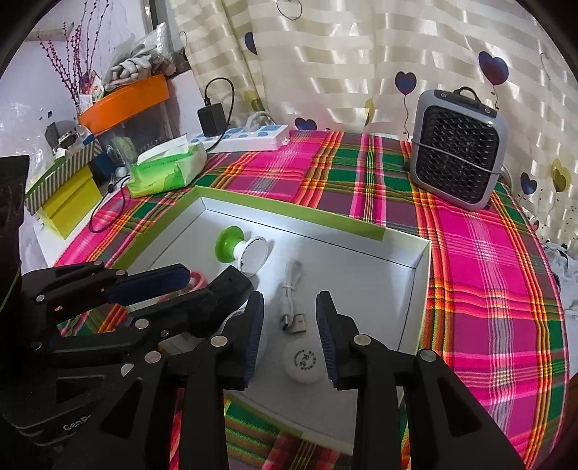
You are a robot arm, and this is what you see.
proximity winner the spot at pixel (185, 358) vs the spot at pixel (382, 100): The spot at pixel (185, 358).
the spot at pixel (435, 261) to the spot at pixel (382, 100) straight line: 0.301 metres.
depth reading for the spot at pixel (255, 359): 0.079 metres.
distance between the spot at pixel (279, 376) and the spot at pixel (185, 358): 0.075 metres.
